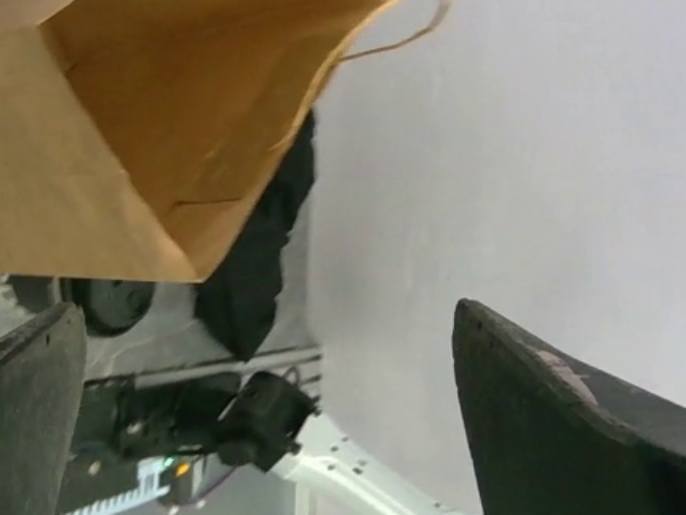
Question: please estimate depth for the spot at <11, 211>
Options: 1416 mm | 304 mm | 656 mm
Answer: 304 mm

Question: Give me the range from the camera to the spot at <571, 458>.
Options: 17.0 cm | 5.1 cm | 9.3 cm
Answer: 9.3 cm

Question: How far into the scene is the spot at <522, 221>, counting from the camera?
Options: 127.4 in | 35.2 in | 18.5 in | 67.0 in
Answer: 35.2 in

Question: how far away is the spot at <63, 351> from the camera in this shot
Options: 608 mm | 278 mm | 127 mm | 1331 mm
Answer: 127 mm

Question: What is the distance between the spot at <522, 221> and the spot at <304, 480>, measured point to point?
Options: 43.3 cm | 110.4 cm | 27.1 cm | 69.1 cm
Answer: 43.3 cm

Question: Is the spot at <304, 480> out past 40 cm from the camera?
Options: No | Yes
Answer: Yes

